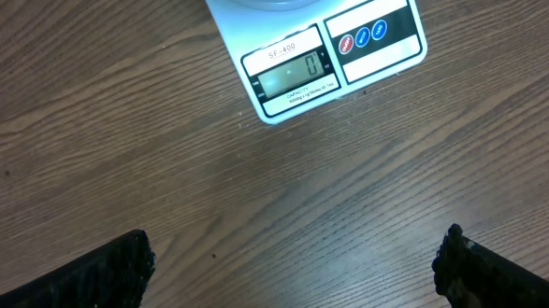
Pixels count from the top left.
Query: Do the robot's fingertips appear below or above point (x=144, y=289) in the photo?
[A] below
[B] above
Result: [B] above
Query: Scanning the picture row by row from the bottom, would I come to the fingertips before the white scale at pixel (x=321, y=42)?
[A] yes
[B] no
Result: [A] yes
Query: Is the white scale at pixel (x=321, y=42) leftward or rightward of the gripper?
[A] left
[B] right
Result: [B] right
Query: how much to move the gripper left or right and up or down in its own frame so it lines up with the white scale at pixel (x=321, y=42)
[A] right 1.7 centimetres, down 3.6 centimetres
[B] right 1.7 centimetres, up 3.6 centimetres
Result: [B] right 1.7 centimetres, up 3.6 centimetres
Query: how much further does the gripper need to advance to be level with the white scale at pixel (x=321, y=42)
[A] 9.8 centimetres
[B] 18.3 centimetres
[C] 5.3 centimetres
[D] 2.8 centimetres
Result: [B] 18.3 centimetres
